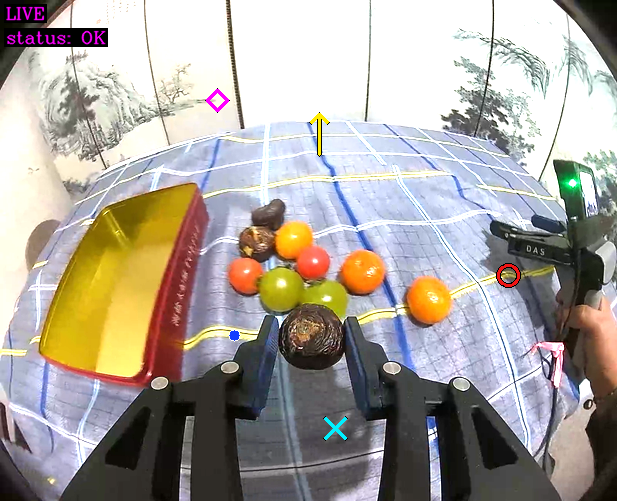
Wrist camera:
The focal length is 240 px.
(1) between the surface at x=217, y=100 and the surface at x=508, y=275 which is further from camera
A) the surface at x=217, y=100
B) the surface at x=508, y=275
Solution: A)
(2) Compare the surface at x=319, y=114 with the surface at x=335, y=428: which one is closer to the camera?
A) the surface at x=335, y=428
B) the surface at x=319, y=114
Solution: A)
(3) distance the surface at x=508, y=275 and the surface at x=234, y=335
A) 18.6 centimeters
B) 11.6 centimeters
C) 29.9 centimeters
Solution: C)
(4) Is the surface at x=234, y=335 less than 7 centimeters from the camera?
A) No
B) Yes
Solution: A)
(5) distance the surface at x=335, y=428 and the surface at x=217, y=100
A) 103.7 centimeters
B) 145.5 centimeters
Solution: A)
